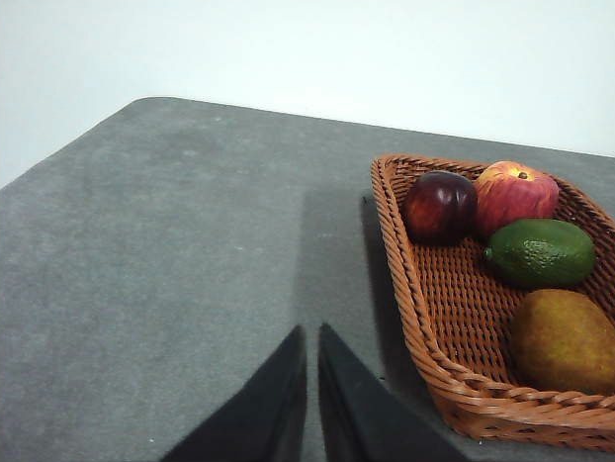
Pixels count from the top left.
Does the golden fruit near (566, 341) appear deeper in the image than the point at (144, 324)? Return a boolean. false
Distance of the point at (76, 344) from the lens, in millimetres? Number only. 270
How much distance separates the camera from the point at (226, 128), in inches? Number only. 24.8
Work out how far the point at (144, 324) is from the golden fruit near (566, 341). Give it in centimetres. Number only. 25.0
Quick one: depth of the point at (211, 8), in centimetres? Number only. 64.6
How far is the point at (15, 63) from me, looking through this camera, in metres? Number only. 0.691
